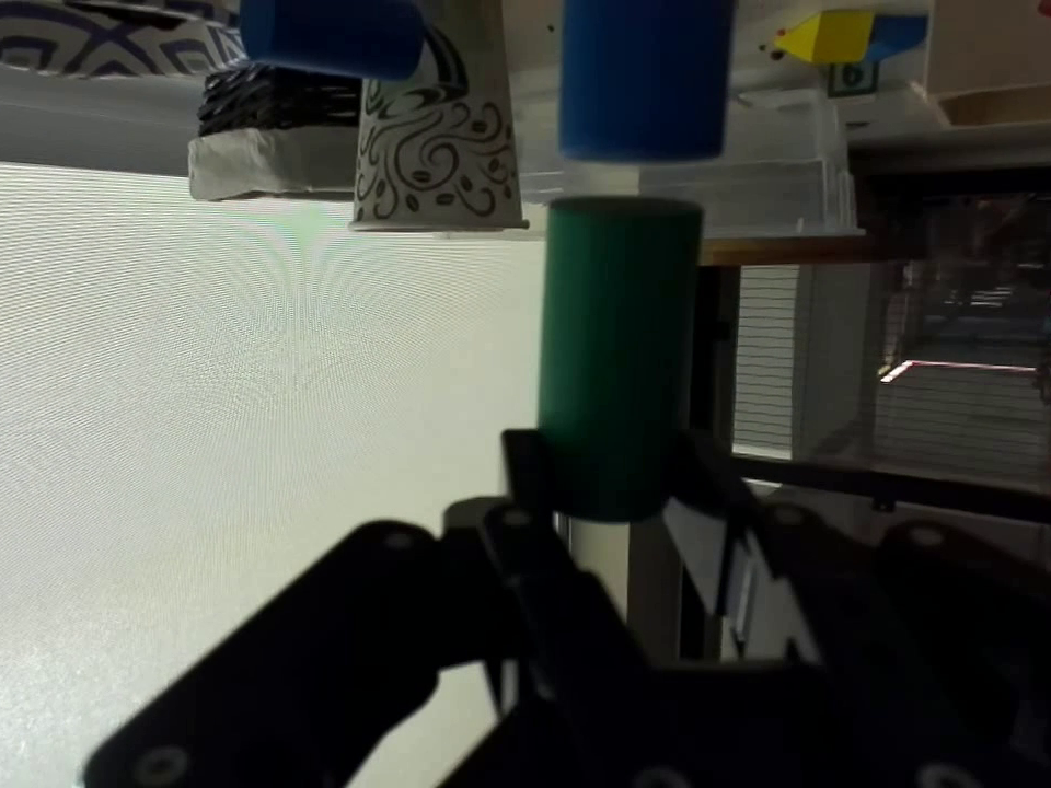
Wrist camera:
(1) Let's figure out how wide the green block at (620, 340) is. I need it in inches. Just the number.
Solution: 1
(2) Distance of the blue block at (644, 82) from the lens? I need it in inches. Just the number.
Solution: 5
